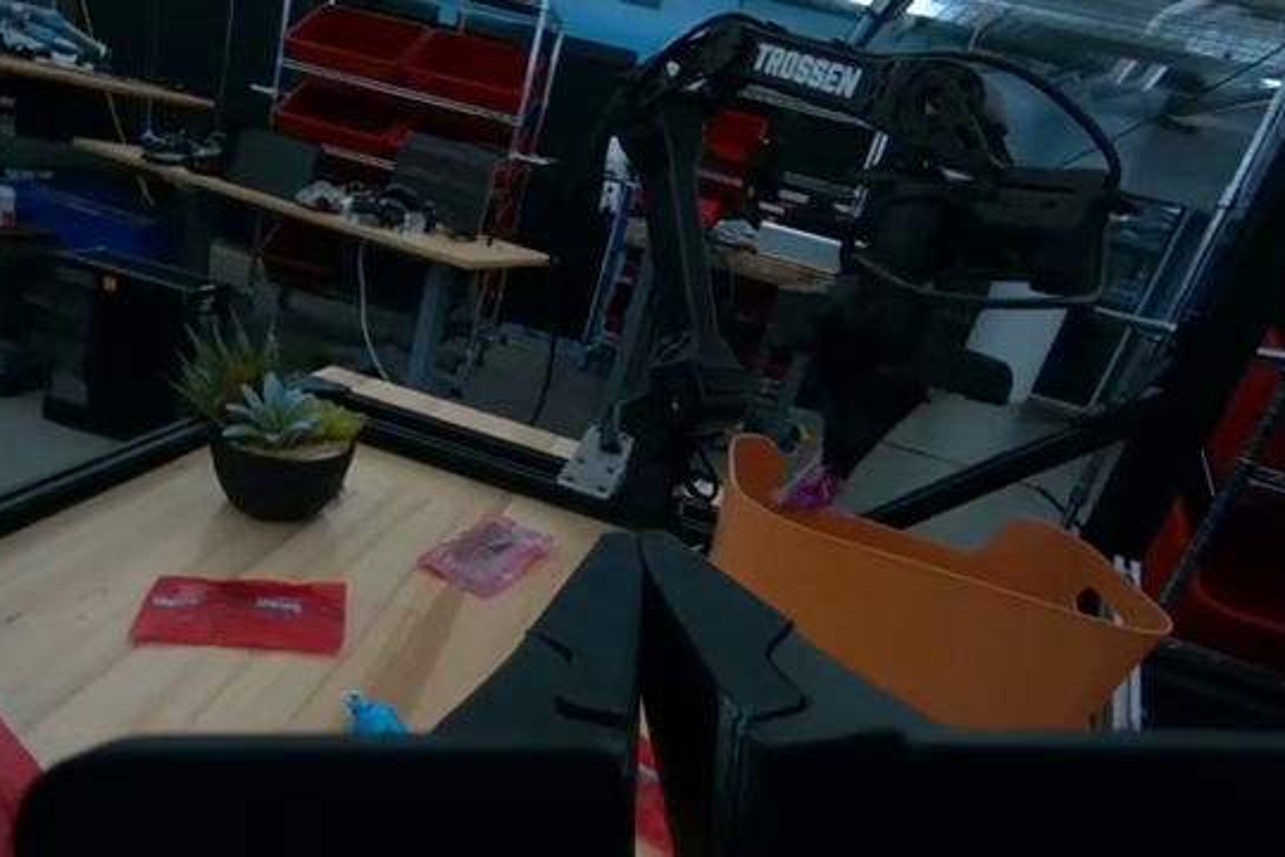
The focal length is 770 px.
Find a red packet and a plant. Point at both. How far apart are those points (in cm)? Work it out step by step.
Red packet: at (241, 615), depth ≈ 44.6 cm
Plant: at (281, 417), depth ≈ 51.5 cm
Gap across the image ≈ 11.6 cm
Depth gap = 51.5 − 44.6 = 6.9 cm
Straight-line distance = √(gap across the image² + depth gap²) = √(11.6² + 6.9²) = 13.5 cm
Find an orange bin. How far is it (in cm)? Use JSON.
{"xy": [955, 627], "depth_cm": 45.9}
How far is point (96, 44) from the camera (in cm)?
332.6
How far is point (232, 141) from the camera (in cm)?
274.9
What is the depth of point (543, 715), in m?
0.06
